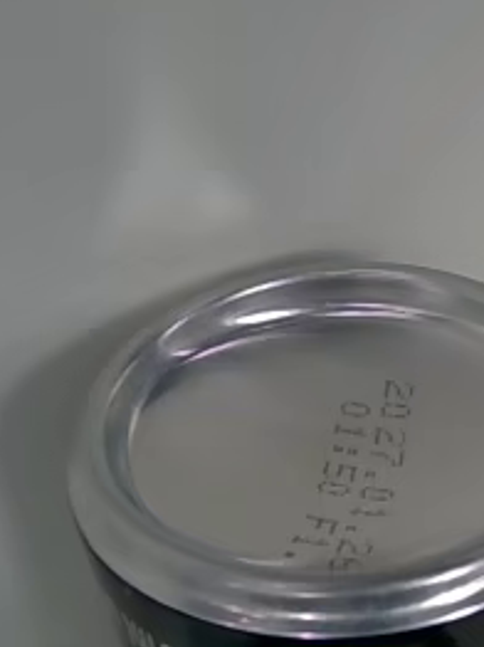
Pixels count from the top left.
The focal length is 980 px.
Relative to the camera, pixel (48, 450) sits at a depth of 0.112 metres.
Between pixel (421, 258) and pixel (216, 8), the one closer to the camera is pixel (216, 8).
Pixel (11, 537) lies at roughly 0.115 metres from the camera.
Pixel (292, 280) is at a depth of 0.112 metres.
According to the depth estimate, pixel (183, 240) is 0.109 metres from the camera.
